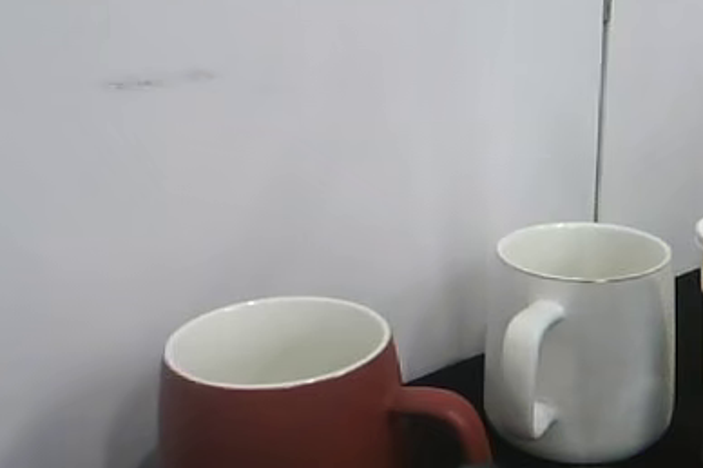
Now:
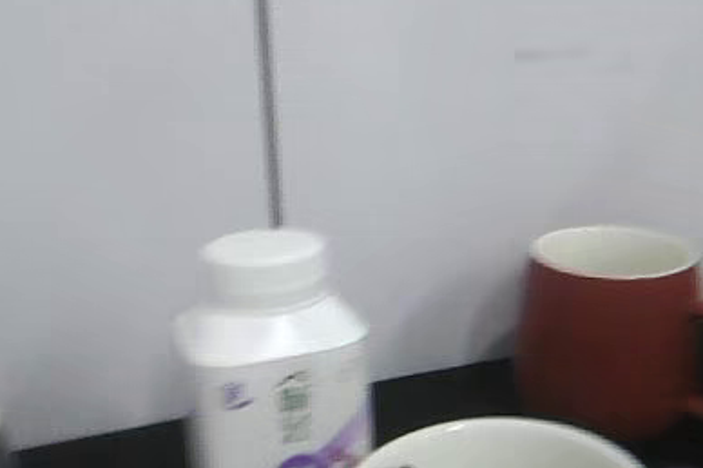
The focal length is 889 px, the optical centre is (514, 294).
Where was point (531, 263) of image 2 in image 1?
[169, 375]
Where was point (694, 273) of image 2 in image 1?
[391, 354]
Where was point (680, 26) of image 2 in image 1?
[341, 34]
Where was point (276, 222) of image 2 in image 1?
out of view
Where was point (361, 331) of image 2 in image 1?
out of view
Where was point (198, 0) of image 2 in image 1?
out of view
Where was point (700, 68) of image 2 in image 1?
[374, 83]
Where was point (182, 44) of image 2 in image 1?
out of view
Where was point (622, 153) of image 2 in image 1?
[289, 196]
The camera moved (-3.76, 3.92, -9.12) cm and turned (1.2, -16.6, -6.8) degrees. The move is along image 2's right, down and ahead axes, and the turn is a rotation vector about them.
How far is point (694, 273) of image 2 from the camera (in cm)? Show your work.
Match in image 1: (391, 354)
Lens distortion: small
With the camera's turn undone = (391, 354) rotated by (-1.2, 16.6, 6.8) degrees = (642, 373)
Parallax in y = 373 - 273 = 100 px
Pixels from centre = 373 - 294 = 79 px
Depth = (focal length * move down - pixels from centre * move ahead) / parallax = (889 * 3.92 - 79 * (-9.12)) / 100 = (3484.88 - (-720.48)) / 100 = 4205.36 / 100 = 42.1 cm
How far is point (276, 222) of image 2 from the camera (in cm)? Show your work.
Match in image 1: out of view, so can't triangulate
Estimated depth: about 42.0 cm
